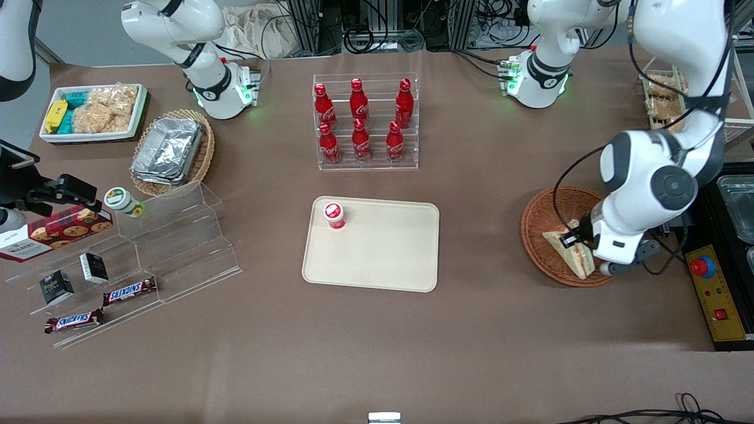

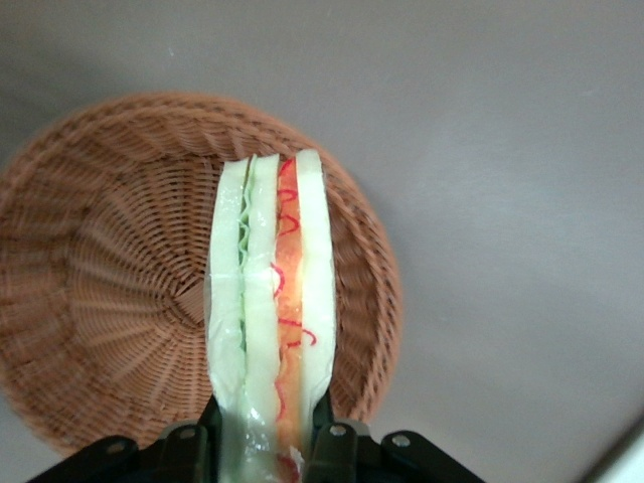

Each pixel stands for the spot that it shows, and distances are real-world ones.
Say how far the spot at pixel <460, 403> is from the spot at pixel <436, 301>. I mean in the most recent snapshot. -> 9.2 cm or so.
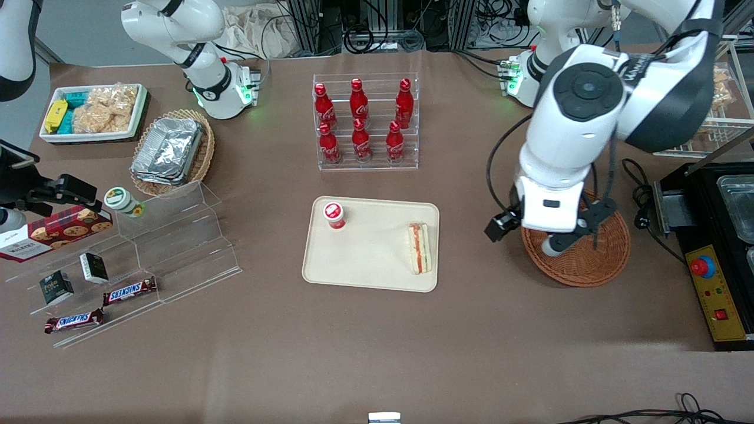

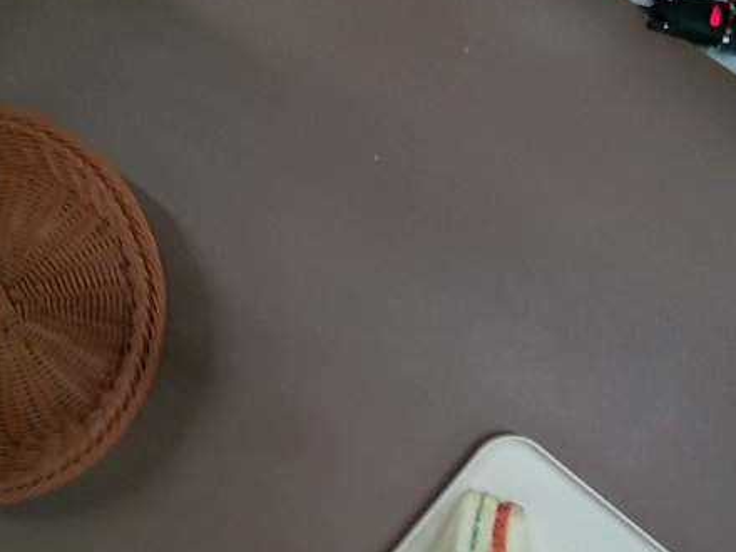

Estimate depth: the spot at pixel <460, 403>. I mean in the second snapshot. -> It's about 32.0 cm away.
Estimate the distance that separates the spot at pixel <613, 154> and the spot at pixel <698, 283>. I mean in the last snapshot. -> I get 12.3 cm.
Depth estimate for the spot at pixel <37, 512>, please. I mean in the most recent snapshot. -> Roughly 50.5 cm from the viewpoint.
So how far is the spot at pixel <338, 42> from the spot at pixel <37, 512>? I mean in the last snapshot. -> ~44.8 cm
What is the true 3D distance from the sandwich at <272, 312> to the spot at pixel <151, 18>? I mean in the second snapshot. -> 24.5 cm or so.
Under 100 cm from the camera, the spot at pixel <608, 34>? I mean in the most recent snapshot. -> yes
